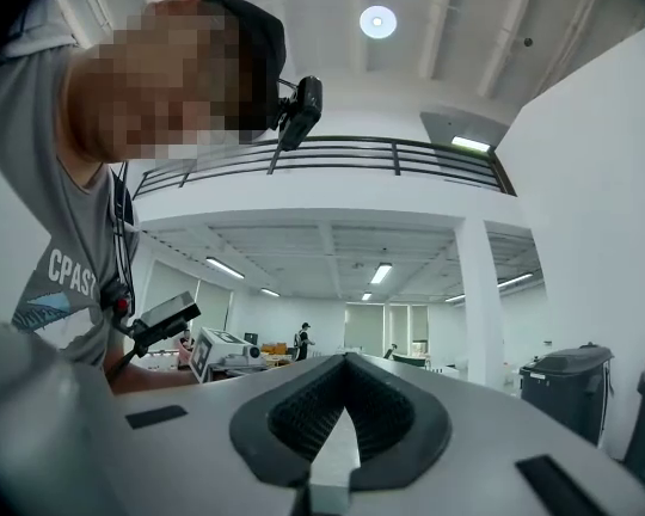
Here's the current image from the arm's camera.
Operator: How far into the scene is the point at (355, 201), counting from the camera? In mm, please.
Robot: approximately 1582 mm
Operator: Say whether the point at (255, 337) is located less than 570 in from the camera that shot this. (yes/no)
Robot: yes
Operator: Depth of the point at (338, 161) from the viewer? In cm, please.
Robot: approximately 205.0 cm
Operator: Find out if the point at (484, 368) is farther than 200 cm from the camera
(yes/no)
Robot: no
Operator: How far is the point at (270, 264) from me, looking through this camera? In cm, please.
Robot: approximately 399.6 cm
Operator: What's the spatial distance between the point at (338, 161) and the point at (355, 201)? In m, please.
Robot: approximately 0.806 m
